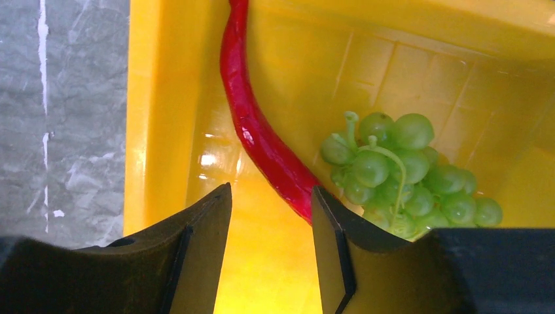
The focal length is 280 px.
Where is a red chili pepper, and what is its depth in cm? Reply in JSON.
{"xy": [290, 176], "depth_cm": 16.7}
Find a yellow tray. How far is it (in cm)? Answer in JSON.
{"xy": [446, 59], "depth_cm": 17.0}
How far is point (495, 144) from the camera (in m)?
0.191
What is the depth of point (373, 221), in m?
0.163
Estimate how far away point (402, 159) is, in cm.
13.8
